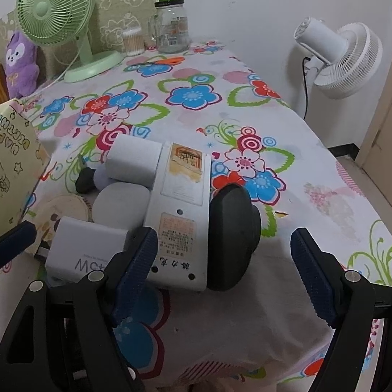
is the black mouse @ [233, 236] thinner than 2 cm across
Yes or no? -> No
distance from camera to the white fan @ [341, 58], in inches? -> 21.1 in
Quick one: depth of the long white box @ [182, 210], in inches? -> 5.9 in
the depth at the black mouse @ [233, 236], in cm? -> 13.8 cm
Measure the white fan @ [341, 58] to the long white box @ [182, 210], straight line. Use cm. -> 65.3 cm
